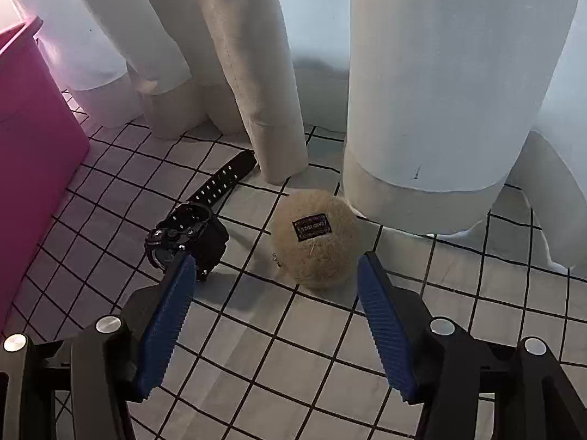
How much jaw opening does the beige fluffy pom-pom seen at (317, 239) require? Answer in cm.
6 cm.
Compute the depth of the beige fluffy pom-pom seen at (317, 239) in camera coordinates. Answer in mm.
221 mm.
